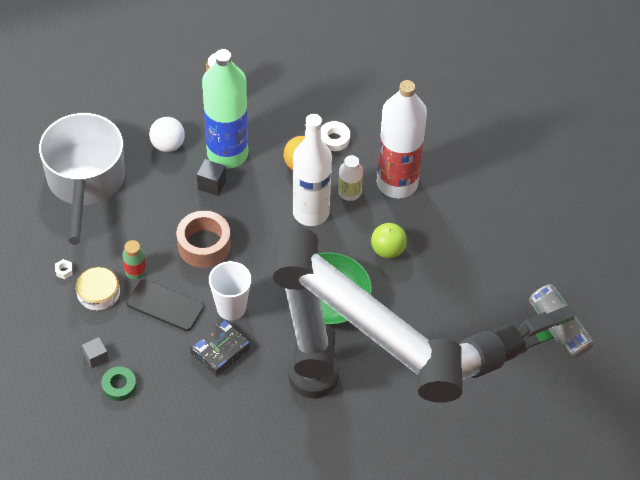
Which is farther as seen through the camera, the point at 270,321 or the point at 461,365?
the point at 270,321

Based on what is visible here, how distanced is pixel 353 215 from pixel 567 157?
0.485 meters

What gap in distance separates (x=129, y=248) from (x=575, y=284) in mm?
896

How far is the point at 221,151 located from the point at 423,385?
0.878 m

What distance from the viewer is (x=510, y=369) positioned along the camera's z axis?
2.979 m

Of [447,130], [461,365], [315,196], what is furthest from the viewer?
[447,130]

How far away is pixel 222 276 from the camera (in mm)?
3001

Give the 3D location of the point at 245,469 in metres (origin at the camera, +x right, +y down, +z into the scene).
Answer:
(-0.138, 0.426, 2.847)

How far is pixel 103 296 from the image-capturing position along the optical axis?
9.882 feet

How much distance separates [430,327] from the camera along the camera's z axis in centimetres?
302.9

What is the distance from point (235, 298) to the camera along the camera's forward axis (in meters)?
2.943

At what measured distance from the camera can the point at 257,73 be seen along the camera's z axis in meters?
3.387

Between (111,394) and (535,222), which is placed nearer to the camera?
(111,394)

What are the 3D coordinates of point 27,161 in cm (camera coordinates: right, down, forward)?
(-61.8, -16.6, 323.8)

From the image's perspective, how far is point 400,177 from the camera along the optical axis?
3.143 m

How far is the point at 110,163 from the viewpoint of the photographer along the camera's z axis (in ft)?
10.612

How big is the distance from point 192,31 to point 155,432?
100.7cm
